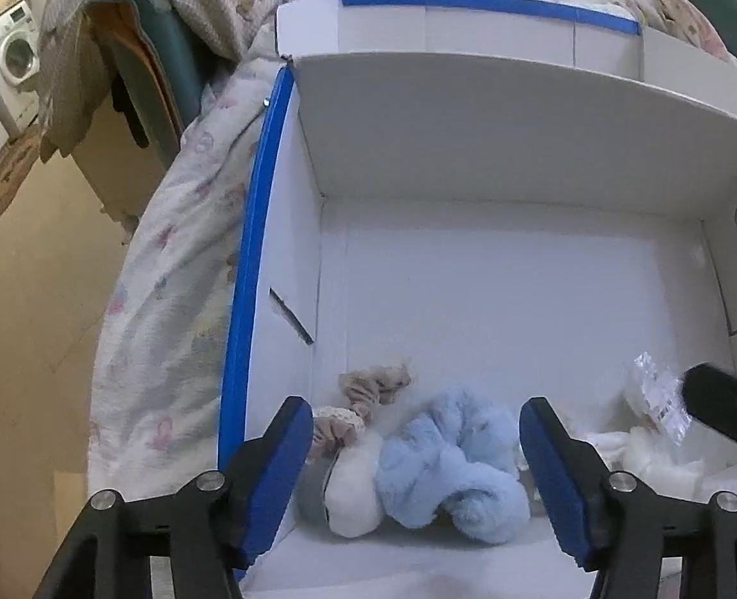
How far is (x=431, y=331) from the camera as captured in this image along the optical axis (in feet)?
0.795

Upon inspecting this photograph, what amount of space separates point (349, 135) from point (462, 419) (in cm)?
17.0

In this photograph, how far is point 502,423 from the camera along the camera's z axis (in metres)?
0.182

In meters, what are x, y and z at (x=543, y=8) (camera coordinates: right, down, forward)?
(0.176, -0.315, 0.306)

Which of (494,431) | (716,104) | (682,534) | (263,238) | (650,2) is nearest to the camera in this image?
(682,534)

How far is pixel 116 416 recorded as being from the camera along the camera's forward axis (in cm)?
24.4

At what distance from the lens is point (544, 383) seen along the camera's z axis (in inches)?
8.79

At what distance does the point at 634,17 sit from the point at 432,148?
3.043ft

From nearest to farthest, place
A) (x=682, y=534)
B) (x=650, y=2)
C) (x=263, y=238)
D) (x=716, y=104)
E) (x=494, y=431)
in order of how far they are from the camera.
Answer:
(x=682, y=534), (x=263, y=238), (x=494, y=431), (x=716, y=104), (x=650, y=2)

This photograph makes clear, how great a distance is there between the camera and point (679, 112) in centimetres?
16.1

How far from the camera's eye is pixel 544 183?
0.806 ft

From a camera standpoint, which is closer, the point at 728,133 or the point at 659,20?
the point at 728,133

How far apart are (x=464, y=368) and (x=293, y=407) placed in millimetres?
146

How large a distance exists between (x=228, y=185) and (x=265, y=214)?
0.219m

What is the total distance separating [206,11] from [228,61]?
0.099 meters

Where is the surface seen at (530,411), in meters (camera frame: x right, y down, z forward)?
(0.046, 0.033, 0.104)

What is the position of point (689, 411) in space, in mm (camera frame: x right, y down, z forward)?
(109, 39, 98)

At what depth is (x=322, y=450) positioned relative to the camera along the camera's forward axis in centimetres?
17.7

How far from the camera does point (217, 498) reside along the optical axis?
0.233ft

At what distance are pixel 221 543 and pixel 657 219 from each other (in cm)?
35.0

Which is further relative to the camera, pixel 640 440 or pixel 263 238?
pixel 640 440

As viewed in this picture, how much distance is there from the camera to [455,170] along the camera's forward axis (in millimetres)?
243

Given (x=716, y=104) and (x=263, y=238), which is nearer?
(x=263, y=238)
